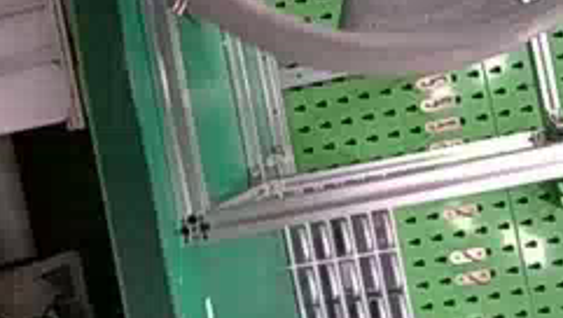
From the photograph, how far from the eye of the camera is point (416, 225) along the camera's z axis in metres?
1.15

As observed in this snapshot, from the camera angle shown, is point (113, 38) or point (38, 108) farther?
point (38, 108)

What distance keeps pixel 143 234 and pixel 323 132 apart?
2.877ft

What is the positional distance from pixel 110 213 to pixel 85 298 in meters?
0.99

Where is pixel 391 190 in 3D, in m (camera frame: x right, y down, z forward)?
(0.074, 0.021, 0.346)

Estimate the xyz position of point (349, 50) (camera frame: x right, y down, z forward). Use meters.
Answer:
(0.030, -0.049, 0.226)

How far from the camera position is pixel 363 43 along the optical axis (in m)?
0.22

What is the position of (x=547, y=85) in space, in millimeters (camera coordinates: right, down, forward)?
(364, -101, 694)

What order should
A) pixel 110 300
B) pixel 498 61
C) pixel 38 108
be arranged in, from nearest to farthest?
pixel 38 108 → pixel 498 61 → pixel 110 300

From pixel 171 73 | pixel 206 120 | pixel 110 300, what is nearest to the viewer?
pixel 171 73

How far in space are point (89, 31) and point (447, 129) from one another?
0.96 m

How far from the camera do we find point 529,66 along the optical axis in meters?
1.12

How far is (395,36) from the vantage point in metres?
0.23

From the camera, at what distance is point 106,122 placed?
31.6 cm

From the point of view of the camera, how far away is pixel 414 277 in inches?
45.35

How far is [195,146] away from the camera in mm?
358

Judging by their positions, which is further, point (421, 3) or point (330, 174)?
point (330, 174)

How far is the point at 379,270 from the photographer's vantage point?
1006 mm

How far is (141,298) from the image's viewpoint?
315mm

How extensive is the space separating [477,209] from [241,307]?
78.9cm

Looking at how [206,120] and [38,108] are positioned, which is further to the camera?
[38,108]

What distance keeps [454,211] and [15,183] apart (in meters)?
1.04

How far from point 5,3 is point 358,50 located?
2.754ft
